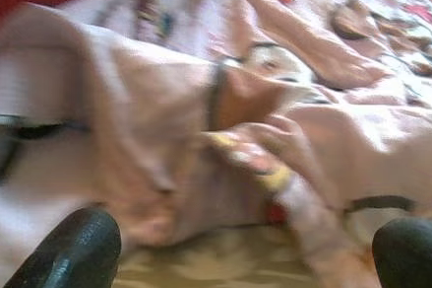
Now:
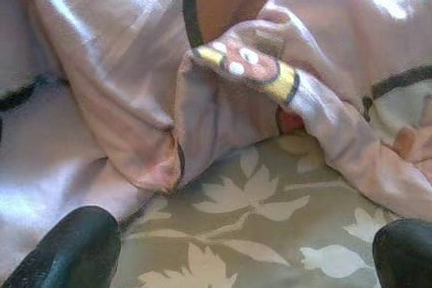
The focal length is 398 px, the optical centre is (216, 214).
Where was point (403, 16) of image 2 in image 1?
[386, 151]
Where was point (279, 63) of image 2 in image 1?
[278, 161]
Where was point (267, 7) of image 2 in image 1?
[276, 116]
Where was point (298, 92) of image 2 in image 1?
[289, 188]
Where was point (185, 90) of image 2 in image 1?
[194, 162]
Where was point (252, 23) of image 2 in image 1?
[261, 125]
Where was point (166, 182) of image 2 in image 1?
[156, 237]
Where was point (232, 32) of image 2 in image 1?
[243, 127]
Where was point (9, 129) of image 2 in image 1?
[29, 156]
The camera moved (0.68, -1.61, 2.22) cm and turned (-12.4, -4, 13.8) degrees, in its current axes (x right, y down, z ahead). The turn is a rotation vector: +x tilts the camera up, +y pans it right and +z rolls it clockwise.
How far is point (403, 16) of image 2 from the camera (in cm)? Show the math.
Match in image 1: (386, 151)
Lens distortion: small
With the camera's turn undone = (386, 151) rotated by (12.4, 4, -13.8) degrees = (400, 7)
Parallax in y = 7 − 16 = -9 px, too small to triangulate
Depth by eye ≈ 25.2 cm
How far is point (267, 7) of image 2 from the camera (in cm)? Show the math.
Match in image 1: (276, 116)
Lens distortion: small
With the camera's turn undone = (276, 116) rotated by (12.4, 4, -13.8) degrees = (272, 0)
Parallax in y = 0 − 7 = -7 px, too small to triangulate
Depth by eye ≈ 26.7 cm
